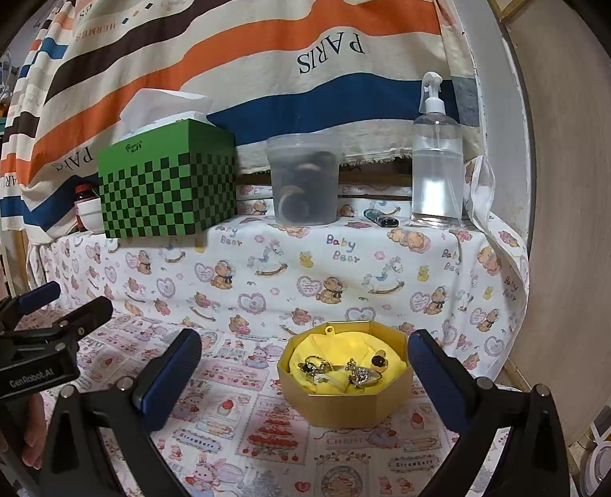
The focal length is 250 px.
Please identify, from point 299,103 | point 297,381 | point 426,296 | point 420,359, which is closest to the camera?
point 420,359

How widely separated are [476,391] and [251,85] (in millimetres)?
393

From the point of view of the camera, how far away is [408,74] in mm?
260

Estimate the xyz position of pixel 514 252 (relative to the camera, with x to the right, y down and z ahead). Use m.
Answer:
(0.241, 0.002, 0.205)

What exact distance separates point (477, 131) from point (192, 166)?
344mm

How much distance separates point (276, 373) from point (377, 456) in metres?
0.139

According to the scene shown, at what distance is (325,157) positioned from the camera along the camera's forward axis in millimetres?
258

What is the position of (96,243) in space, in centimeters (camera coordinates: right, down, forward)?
(-36.0, -1.4, 30.6)

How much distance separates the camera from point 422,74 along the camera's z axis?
0.822 ft

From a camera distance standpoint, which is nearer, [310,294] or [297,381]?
[297,381]

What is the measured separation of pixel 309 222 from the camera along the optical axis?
10.92 inches

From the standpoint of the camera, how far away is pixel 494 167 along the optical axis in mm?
281

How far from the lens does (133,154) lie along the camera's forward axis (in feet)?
0.755

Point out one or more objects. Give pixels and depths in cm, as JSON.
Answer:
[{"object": "green tissue box", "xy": [168, 190], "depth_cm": 24.1}, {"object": "gold box", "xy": [343, 410], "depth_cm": 15.1}, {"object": "lighter", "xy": [381, 219], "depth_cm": 27.0}, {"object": "jewelry", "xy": [363, 375], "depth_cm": 19.7}, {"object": "printed cloth", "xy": [235, 442], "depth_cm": 14.4}, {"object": "spray bottle", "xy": [437, 166], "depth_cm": 26.4}]

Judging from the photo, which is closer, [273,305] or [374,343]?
[374,343]

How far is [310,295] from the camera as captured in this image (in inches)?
10.99

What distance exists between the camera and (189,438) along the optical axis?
0.453 ft

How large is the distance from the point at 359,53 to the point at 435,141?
0.148 metres
